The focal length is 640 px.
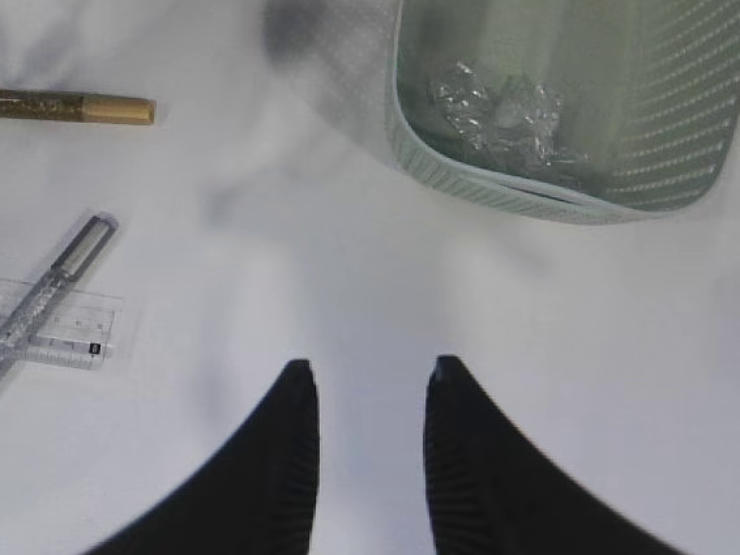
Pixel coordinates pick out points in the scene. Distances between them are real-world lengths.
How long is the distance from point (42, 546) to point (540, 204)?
10.96 inches

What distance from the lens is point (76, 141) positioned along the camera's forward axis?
1.080 ft

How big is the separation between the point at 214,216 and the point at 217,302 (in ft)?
0.15

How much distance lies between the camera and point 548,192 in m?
0.25

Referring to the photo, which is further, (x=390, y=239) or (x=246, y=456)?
(x=390, y=239)

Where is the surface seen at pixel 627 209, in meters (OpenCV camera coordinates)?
(0.102, -0.027, 0.254)

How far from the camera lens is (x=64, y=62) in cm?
33.2

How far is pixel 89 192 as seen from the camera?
327mm

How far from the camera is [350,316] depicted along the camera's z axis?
334mm

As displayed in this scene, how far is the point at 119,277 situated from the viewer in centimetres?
32.5

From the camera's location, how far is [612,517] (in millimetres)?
72

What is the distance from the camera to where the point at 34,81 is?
33.0 centimetres

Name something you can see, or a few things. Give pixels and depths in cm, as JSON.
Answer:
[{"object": "crumpled plastic sheet", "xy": [504, 110], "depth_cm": 31.1}]

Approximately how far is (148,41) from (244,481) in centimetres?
31.5

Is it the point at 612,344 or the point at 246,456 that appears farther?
the point at 612,344

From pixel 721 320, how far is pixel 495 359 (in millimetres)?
129

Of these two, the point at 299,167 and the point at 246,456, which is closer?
the point at 246,456

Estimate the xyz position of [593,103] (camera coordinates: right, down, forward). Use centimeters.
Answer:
(12.6, -9.8, 35.8)
